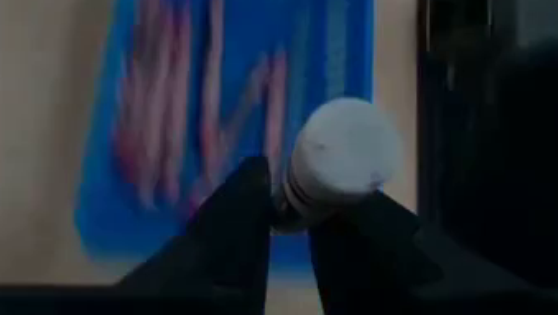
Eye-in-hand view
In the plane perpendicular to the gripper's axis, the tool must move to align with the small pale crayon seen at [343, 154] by 0 centimetres right and 2 centimetres up.
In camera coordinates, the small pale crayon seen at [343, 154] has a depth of 7 centimetres.
